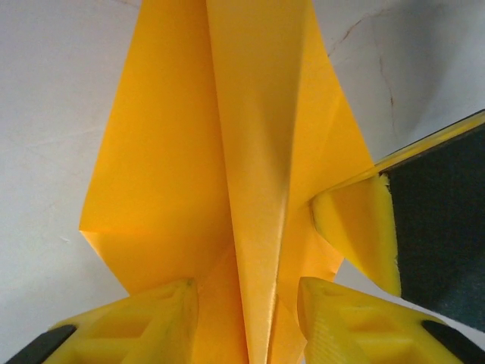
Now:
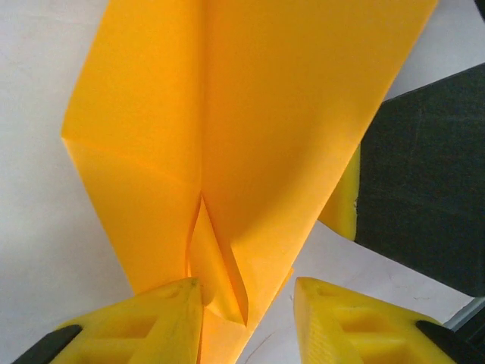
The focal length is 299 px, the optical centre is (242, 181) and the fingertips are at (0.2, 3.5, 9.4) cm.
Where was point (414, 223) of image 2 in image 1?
[463, 281]
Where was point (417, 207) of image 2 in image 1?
[464, 264]
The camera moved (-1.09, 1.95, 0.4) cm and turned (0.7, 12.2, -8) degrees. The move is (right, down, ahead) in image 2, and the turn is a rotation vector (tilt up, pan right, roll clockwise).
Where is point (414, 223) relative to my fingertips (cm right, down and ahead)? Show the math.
Same point in image 1: (463, 281)
Lens distortion: small
Corrected for the turn = (463, 281) rotated by (-0.7, -12.2, 8) degrees = (364, 296)
Shift in y = 296 − 223 = 73 px
Pixels from centre = 296 − 181 = 115 px
Depth = (focal length × move down − pixels from centre × move ahead) / shift = (299 × 1.95 − 115 × 0.4) / 73 = (583.05 − 46) / 73 = 537.05 / 73 = 7.4 cm
Right of the camera = (x − centre x) × depth / focal length = (414 − 242) × 7.4 / 299 = 4.3 cm
Down from the camera = (y − centre y) × depth / focal length = (223 − 181) × 7.4 / 299 = 1.0 cm
Offset = (right, down, depth) − fingertips = (4.3, 1.0, 7.4) − (0.2, 3.5, 9.4) = (4.1, -2.5, -2.0) cm
Between the fingers? no
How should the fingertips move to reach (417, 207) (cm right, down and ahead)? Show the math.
Same point in image 1: (464, 264)
Lens distortion: small
Corrected for the turn = (464, 264) rotated by (-0.7, -12.2, 8) degrees = (367, 281)
Shift in y = 281 − 207 = 74 px
Pixels from centre = 281 − 181 = 100 px
Depth = (focal length × move down − pixels from centre × move ahead) / shift = (299 × 1.95 − 100 × 0.4) / 74 = (583.05 − 40) / 74 = 543.05 / 74 = 7.3 cm
Right of the camera = (x − centre x) × depth / focal length = (417 − 242) × 7.3 / 299 = 4.3 cm
Down from the camera = (y − centre y) × depth / focal length = (207 − 181) × 7.3 / 299 = 0.6 cm
Offset = (right, down, depth) − fingertips = (4.3, 0.6, 7.3) − (0.2, 3.5, 9.4) = (4.1, -2.9, -2.1) cm
Between the fingers? no
